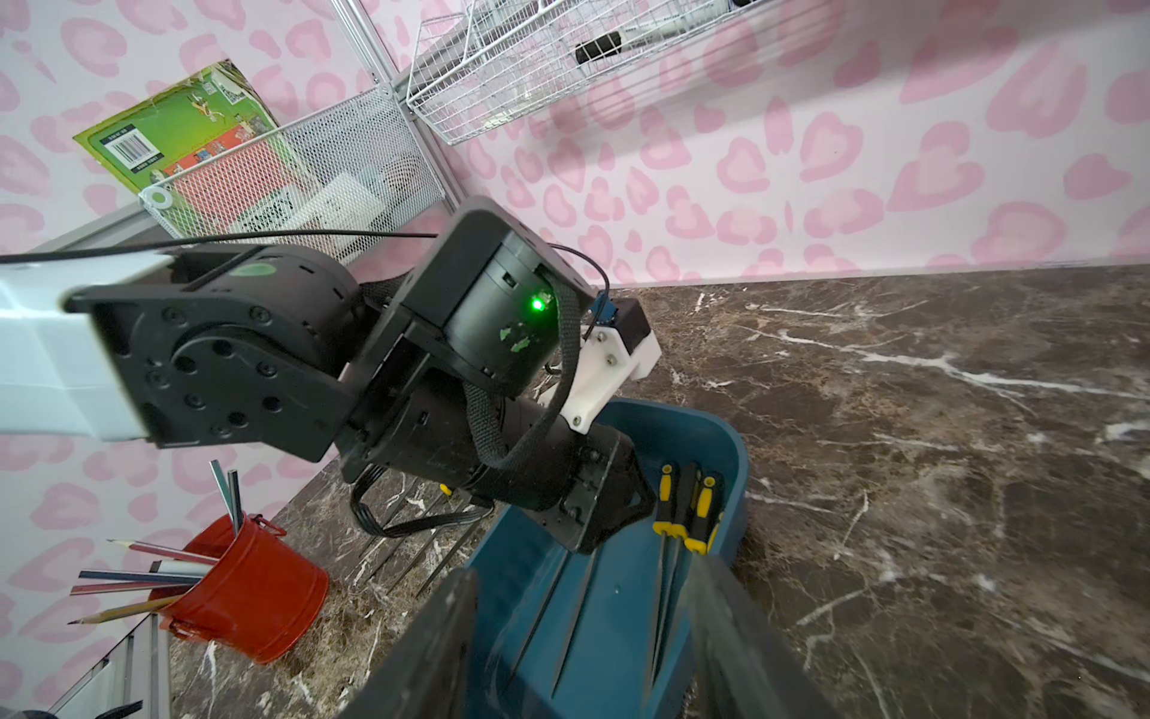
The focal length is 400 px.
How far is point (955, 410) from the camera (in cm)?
29.6
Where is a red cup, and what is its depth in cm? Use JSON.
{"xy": [253, 605], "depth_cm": 38.5}
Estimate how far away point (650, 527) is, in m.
0.33
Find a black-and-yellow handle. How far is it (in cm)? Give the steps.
Position in the image: (668, 473)
Edge pixels: (661, 534), (671, 462)
Apparent size = sqrt((671 - 661)^2 + (534 - 462)^2) = 73 px
Real size ≈ 5.7 cm
Distance from the camera = focal length * real size / apparent size = 400 * 5.7 / 73 = 31.2 cm
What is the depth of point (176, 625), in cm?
35.6
